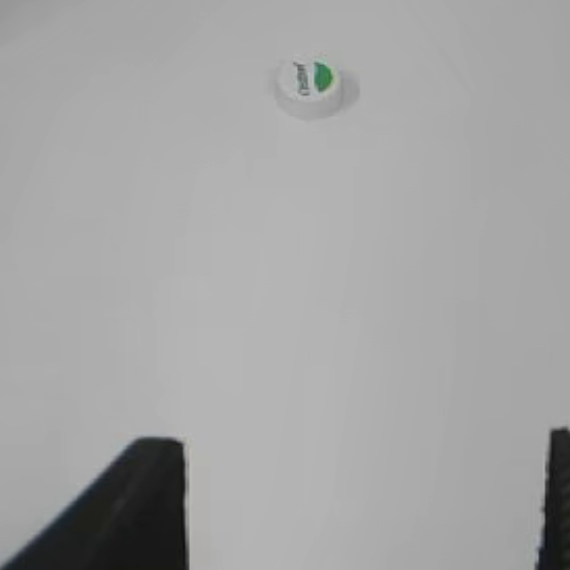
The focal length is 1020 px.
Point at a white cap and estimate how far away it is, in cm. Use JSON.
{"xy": [308, 88], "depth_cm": 49.9}
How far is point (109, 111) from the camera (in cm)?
49.2
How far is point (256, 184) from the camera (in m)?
0.468
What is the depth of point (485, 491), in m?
0.382
